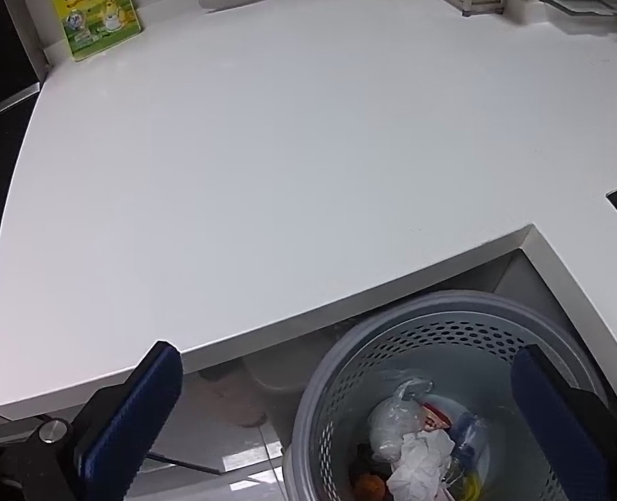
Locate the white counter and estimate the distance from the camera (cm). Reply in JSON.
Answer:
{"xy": [281, 159], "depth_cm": 36.0}

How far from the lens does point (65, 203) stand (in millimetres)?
358

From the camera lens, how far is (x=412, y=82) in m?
0.413

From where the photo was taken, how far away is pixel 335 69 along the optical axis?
0.439 metres

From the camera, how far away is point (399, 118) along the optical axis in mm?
379

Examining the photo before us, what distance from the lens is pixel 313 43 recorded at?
48.0 cm

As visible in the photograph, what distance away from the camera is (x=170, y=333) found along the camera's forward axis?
10.74 inches

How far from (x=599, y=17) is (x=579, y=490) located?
797 millimetres

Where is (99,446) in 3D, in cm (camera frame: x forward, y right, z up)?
(7.1, -4.4, -4.1)

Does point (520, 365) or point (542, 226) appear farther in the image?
point (542, 226)

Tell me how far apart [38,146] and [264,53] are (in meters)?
0.314

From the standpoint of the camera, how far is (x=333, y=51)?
46.6cm

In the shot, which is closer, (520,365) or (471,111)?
(520,365)

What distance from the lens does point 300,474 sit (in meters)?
0.274

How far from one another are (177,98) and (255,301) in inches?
11.24

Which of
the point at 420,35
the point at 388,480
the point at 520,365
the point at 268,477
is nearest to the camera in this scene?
the point at 520,365

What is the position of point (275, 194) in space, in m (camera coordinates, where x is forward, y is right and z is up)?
(0.336, -0.028, 0.046)

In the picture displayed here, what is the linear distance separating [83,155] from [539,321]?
0.487m
